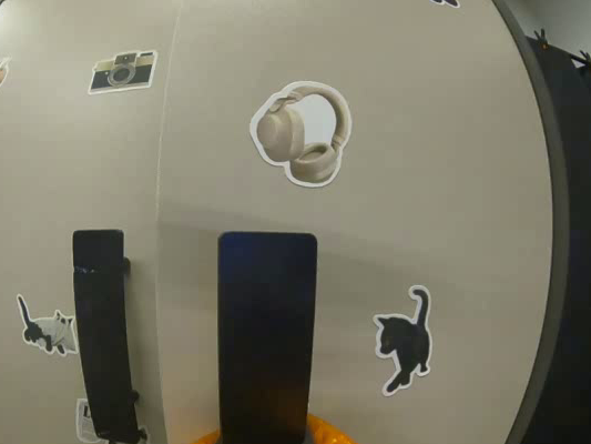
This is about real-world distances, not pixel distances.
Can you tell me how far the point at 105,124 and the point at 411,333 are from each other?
21.1 centimetres

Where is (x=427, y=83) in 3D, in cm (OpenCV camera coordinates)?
(7.6, -9.1, 17.9)

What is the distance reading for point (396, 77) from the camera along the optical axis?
0.572 feet

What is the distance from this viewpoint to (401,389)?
17.3 cm

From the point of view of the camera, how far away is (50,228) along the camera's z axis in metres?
0.164

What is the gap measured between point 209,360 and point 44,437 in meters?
0.163

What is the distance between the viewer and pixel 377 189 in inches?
6.66

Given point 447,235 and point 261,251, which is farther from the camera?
point 447,235

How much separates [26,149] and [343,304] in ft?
0.681

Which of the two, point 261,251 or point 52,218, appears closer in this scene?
point 261,251

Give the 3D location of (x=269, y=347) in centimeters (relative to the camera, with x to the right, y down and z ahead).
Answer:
(-0.8, 4.9, 11.4)

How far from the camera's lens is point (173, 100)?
15.4 centimetres

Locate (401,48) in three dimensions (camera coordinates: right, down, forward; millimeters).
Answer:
(63, -116, 177)

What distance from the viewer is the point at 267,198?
0.516 feet

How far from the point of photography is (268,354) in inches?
4.46

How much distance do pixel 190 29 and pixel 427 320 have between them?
0.713 ft

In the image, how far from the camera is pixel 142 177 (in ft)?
0.561

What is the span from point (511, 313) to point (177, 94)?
235 millimetres

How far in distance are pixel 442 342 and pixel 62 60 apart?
0.305 metres

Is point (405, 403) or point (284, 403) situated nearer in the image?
point (284, 403)

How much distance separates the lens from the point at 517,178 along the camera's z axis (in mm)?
191
